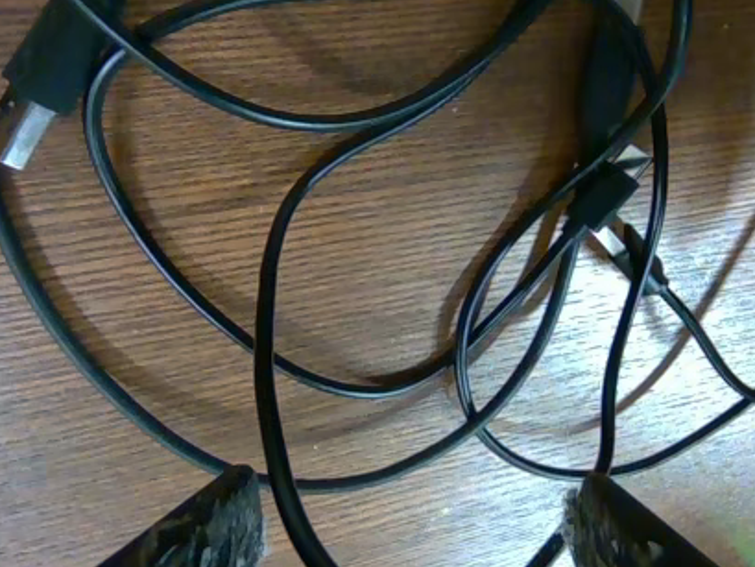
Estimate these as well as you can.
How far are the tips of the gripper jaws from the plug at (50,65)? Answer in centimetres. Leave out the unit. Answer: 10.4
